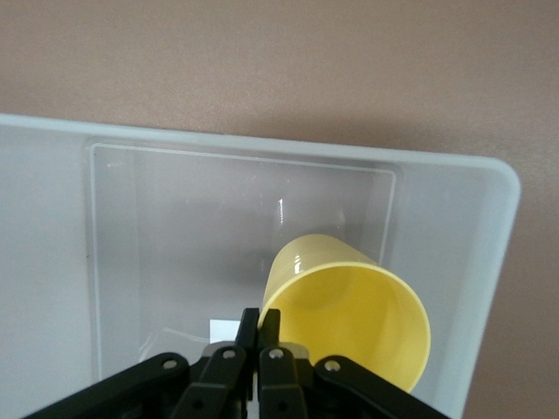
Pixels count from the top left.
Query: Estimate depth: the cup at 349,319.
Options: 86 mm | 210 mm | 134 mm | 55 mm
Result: 210 mm
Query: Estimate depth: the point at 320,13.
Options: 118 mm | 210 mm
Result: 210 mm
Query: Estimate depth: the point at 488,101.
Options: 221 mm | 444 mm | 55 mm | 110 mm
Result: 221 mm
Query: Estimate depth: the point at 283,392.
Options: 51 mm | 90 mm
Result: 90 mm
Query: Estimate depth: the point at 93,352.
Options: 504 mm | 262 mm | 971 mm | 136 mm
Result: 262 mm
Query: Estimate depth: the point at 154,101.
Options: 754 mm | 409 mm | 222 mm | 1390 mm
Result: 222 mm
